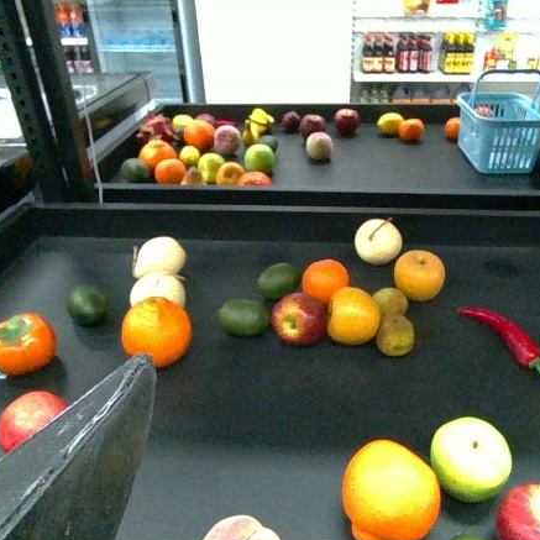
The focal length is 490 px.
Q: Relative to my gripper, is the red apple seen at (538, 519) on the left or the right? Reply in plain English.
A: In this image, the red apple seen at (538, 519) sits on the gripper's right.
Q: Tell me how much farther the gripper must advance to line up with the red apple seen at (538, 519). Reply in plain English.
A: To be level with the red apple seen at (538, 519), the gripper must still advance 0.192 m.
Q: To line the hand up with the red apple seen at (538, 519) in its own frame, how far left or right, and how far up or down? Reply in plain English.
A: The alignment correction needed for the red apple seen at (538, 519) in the tool frame is 0.197 m right and 0.355 m down.
